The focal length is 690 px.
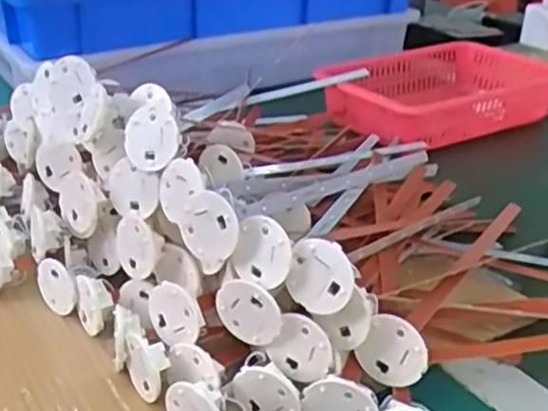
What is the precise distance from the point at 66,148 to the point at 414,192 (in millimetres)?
272

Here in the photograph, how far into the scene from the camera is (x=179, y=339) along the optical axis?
0.387 meters

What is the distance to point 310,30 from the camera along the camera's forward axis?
33.02 inches

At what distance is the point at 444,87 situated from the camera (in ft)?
2.840

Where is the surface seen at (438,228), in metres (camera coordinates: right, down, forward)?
(0.122, 0.017, 0.523)

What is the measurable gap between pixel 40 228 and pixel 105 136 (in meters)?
0.084

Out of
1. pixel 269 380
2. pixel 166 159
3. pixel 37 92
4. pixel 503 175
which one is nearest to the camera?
pixel 269 380

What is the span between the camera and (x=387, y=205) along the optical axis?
520 mm

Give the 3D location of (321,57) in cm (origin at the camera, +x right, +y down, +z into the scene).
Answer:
(6.0, -18.8, 88.0)

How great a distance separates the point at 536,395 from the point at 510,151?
0.400 metres

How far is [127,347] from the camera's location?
388 mm

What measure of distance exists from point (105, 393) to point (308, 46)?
1.843 ft

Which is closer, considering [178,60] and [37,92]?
[37,92]

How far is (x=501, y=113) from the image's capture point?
2.461 ft

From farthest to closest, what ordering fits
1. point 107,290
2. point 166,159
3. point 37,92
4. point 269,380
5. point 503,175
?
point 503,175 > point 37,92 > point 107,290 > point 166,159 > point 269,380

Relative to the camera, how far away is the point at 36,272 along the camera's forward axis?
457mm

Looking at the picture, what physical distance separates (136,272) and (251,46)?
1.452ft

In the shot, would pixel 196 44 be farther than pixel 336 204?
Yes

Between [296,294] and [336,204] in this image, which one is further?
[336,204]

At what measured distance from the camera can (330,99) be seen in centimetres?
75.2

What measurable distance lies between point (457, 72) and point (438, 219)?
0.397 metres

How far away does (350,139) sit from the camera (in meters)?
0.685

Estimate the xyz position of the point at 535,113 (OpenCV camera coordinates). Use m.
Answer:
(0.284, -0.101, 0.773)
